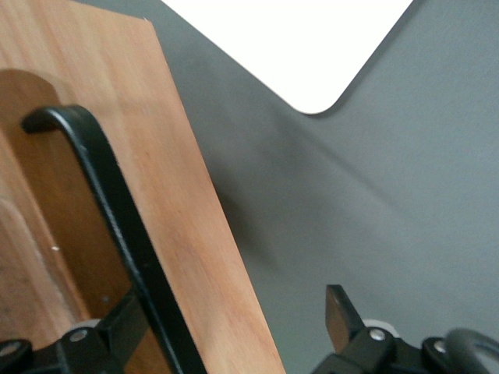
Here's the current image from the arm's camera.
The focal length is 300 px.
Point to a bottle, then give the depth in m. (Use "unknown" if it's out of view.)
unknown
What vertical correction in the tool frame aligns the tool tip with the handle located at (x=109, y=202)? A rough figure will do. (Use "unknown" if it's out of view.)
0.05 meters up
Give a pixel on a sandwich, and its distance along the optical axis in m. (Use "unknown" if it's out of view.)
unknown
